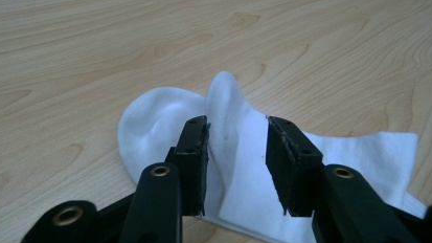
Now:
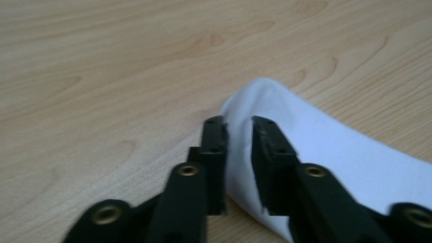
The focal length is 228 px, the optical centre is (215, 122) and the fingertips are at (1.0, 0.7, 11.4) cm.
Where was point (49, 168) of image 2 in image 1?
out of view
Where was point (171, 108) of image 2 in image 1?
[116, 113]
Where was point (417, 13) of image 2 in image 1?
[334, 24]
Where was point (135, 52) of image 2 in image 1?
[83, 66]
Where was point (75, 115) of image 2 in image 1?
[25, 124]
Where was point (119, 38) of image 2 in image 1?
[69, 53]
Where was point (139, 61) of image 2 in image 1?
[87, 73]
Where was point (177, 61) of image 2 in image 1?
[122, 72]
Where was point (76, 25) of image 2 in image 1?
[26, 43]
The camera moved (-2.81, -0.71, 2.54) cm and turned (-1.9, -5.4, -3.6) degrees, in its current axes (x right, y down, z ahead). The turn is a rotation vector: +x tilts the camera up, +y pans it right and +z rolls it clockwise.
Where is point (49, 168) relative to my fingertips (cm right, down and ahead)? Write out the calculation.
In image 1: out of view, so can't triangulate
Estimated depth ≈ 12.5 cm
Right of the camera = (x − centre x) × depth / focal length = (49 − 215) × 12.5 / 228 = -9.1 cm
Down from the camera = (y − centre y) × depth / focal length = (168 − 122) × 12.5 / 228 = 2.5 cm
From the fingertips = (right, down, depth) − fingertips = (-9.1, 2.5, 12.5) − (1.0, 0.7, 11.4) = (-10.1, 1.8, 1.1) cm
Between the fingers? no
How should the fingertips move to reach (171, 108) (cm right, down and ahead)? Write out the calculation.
In image 1: (116, 113)
Lens distortion: small
With the camera's turn undone = (116, 113) rotated by (1.9, 5.4, 3.6) degrees = (141, 101)
Shift in x = 141 − 171 = -30 px
Pixels from centre = 141 − 215 = -74 px
Depth = (focal length × move right − pixels from centre × move ahead) / shift = (228 × (-2.81) − (-74) × 2.54) / (-30) = (-640.68 − (-187.96)) / (-30) = -452.72 / (-30) = 15.1 cm
Right of the camera = (x − centre x) × depth / focal length = (171 − 215) × 15.1 / 228 = -2.9 cm
Down from the camera = (y − centre y) × depth / focal length = (108 − 122) × 15.1 / 228 = -0.9 cm
From the fingertips = (right, down, depth) − fingertips = (-2.9, -0.9, 15.1) − (1.0, 0.7, 11.4) = (-3.9, -1.6, 3.7) cm
Between the fingers? no
